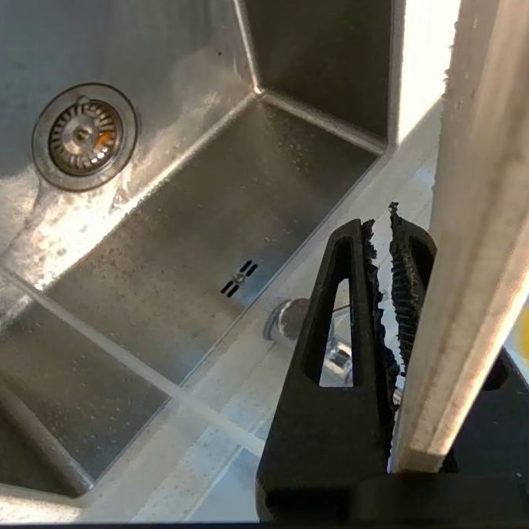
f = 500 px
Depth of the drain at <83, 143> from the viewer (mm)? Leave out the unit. 506
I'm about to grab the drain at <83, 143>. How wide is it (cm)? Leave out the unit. 10.4
